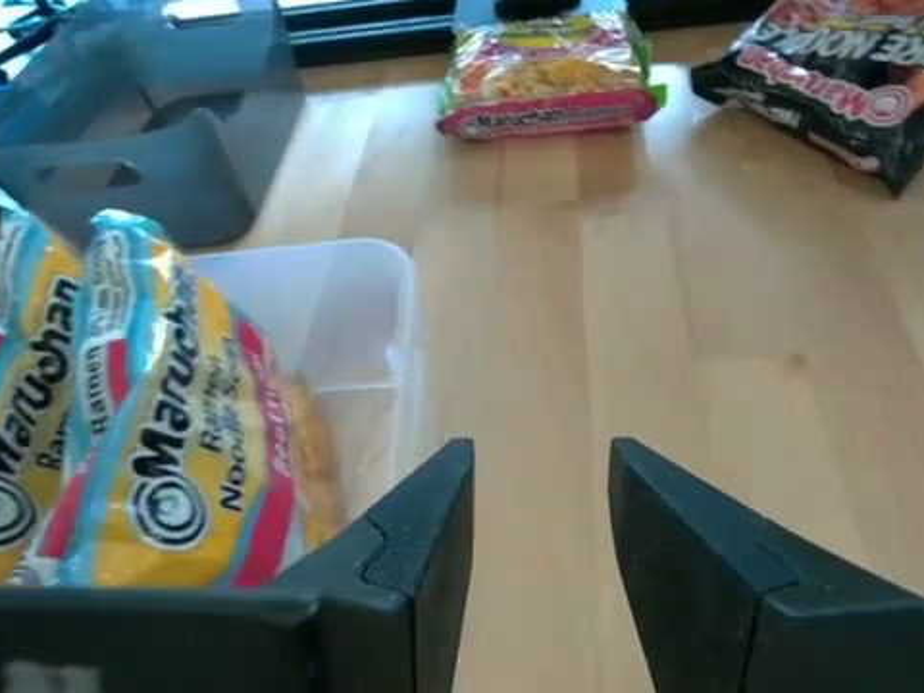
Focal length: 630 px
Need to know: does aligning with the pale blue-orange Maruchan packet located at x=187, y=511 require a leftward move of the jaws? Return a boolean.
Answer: True
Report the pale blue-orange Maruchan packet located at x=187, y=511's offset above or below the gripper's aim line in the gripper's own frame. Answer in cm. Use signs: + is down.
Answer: 4.3
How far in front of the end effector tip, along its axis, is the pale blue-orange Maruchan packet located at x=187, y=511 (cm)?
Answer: 4.8
